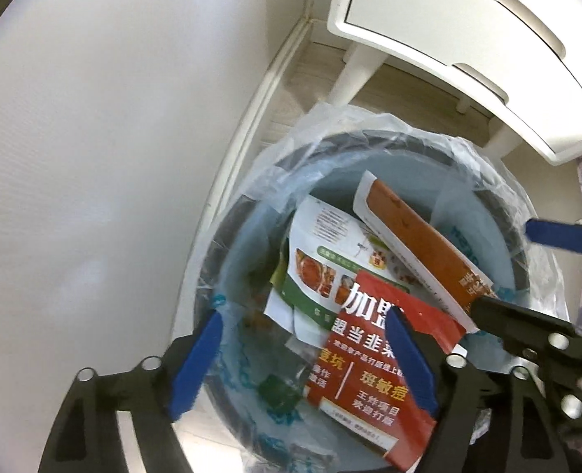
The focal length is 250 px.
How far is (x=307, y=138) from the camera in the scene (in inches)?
5.47

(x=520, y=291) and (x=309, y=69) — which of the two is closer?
(x=520, y=291)

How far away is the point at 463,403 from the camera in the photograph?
0.148ft

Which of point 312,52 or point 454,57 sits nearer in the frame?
point 454,57

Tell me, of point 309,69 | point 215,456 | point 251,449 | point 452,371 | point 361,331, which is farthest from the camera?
point 309,69

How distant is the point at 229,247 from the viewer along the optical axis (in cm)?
13.6

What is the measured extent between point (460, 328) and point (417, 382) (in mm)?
120

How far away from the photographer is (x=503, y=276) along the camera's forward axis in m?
0.160

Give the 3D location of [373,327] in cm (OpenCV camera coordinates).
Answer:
(5.4, 6.0, 15.4)

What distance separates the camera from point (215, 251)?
0.128m

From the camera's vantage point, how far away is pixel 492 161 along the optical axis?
0.476 ft

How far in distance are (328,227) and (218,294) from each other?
8.9 centimetres

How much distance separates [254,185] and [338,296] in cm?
9.4

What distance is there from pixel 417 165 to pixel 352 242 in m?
0.073

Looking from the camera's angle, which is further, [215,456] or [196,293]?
[215,456]

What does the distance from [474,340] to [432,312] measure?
0.073m

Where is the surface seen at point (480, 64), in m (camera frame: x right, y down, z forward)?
(0.207, -0.198, 0.175)

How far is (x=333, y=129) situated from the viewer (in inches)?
5.51

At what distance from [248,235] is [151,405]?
0.111m

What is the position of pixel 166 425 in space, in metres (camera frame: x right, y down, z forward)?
(-0.032, 0.046, 0.045)

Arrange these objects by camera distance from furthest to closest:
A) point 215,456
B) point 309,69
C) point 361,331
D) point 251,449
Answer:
point 309,69
point 215,456
point 361,331
point 251,449

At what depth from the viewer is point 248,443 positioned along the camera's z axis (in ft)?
0.382

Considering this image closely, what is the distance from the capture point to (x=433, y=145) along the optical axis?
0.146 meters
